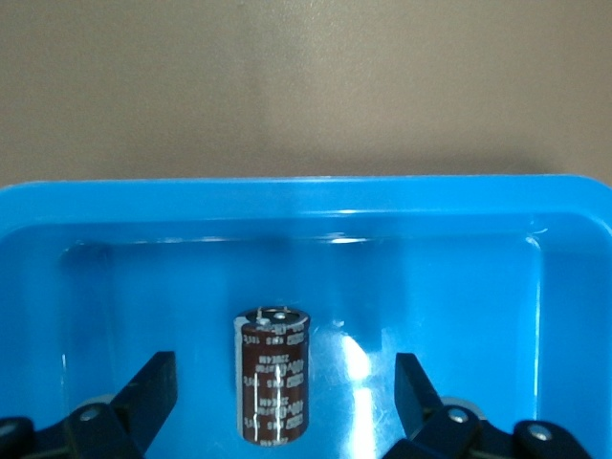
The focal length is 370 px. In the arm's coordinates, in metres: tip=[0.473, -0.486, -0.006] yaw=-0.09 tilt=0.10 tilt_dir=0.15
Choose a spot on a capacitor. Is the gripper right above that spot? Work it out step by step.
Capacitor: at (271, 334)
Spot straight below the gripper: (285, 373)
Gap right in the picture ≈ -0.005 m
Gap up in the picture ≈ 0.025 m
Picture right, in the arm's axes = (cos(yaw), sin(yaw)) = (cos(-0.09), sin(-0.09)) = (0.996, -0.090)
Picture up, in the arm's axes = (-sin(yaw), cos(yaw)) = (0.090, 0.996)
Move = gap right * picture right + gap up * picture up = -0.005 * (0.996, -0.090) + 0.025 * (0.090, 0.996) = (-0.003, 0.025) m
New position = tip + move = (0.473, -0.486) + (-0.003, 0.025) = (0.470, -0.461) m
Length of the move = sqrt((-0.003)^2 + 0.025^2) = 0.025 m
Lined up (within 0.02 m)? 0.025 >= 0.02, so no
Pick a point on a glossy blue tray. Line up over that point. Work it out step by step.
Glossy blue tray: at (476, 274)
Spot straight below the gripper: (285, 373)
Gap right in the picture ≈ 0.089 m
Gap up in the picture ≈ 0.041 m
Picture right, in the arm's axes = (cos(yaw), sin(yaw)) = (cos(-0.09), sin(-0.09)) = (0.996, -0.090)
Picture up, in the arm's axes = (-sin(yaw), cos(yaw)) = (0.090, 0.996)
Move = gap right * picture right + gap up * picture up = 0.089 * (0.996, -0.090) + 0.041 * (0.090, 0.996) = (0.092, 0.033) m
New position = tip + move = (0.473, -0.486) + (0.092, 0.033) = (0.565, -0.453) m
Length of the move = sqrt(0.092^2 + 0.033^2) = 0.098 m
Already lined up (within 0.02 m)? 0.098 >= 0.02, so no
